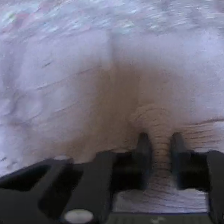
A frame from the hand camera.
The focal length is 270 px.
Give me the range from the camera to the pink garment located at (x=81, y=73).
approx. 19.1 centimetres
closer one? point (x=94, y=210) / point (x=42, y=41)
point (x=94, y=210)
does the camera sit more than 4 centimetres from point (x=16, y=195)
yep
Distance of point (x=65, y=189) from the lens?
approx. 8.8 centimetres
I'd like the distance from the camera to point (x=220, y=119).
approx. 19.5 centimetres
